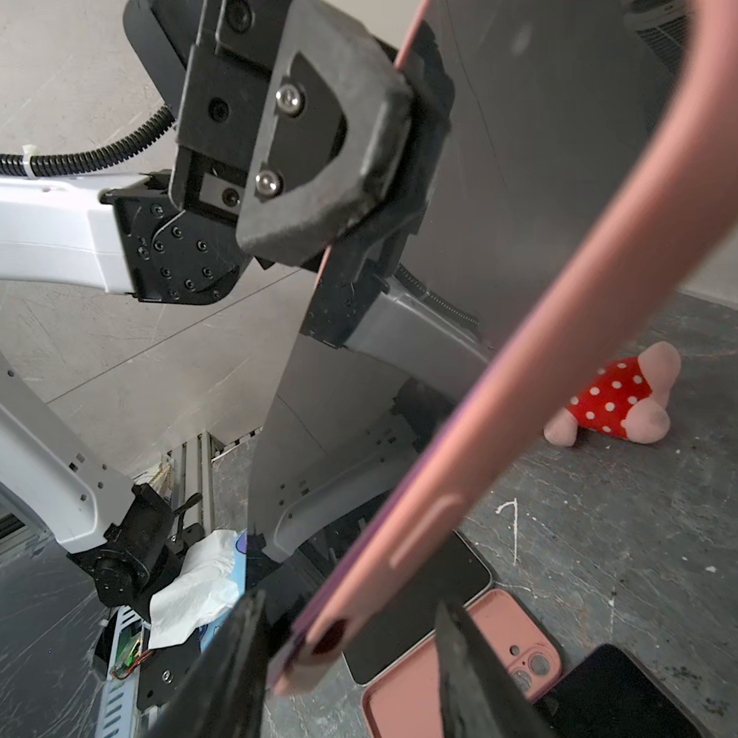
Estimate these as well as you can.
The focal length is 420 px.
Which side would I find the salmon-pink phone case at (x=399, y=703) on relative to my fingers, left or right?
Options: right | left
right
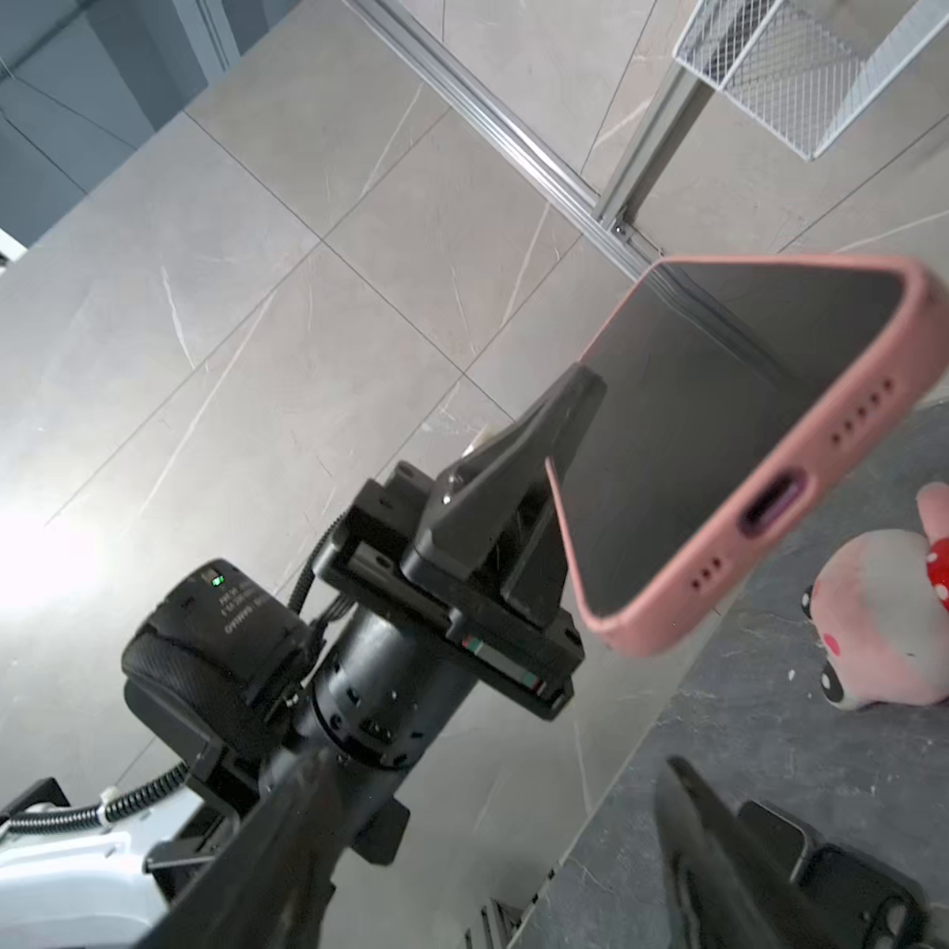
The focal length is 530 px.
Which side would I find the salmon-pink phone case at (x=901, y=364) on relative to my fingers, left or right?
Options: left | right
right
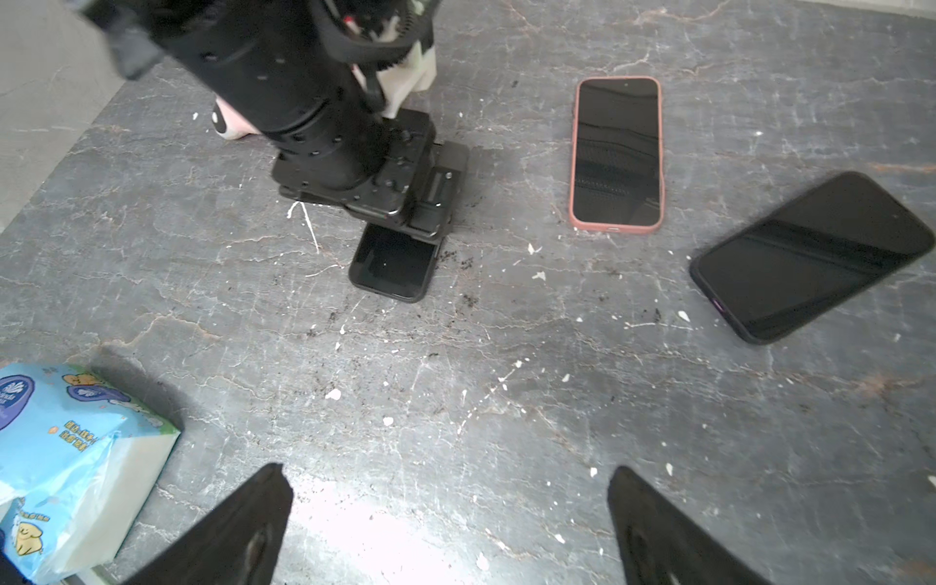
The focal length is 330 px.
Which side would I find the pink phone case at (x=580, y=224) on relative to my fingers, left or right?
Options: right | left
right
